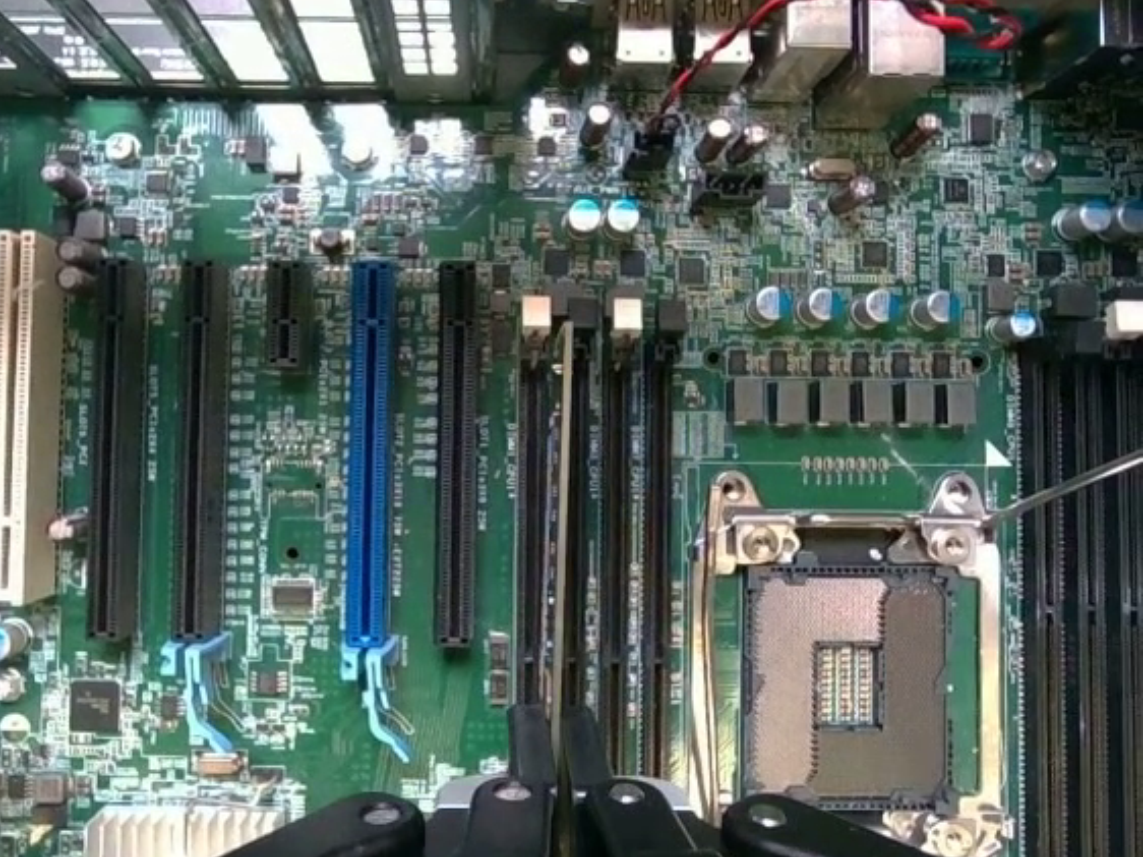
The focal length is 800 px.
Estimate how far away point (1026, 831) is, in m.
0.19
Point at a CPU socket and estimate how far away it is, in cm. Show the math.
Position in the image: (851, 668)
Endpoints: (742, 679), (943, 688)
Size in pixels = sqrt((943 - 742)^2 + (688 - 679)^2) = 201 px
Physical size ≈ 4.9 cm
Depth = focal length * physical size / size in pixels = 800 * 4.9 / 201 = 19.5 cm
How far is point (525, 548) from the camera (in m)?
0.19
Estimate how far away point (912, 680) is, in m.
0.19
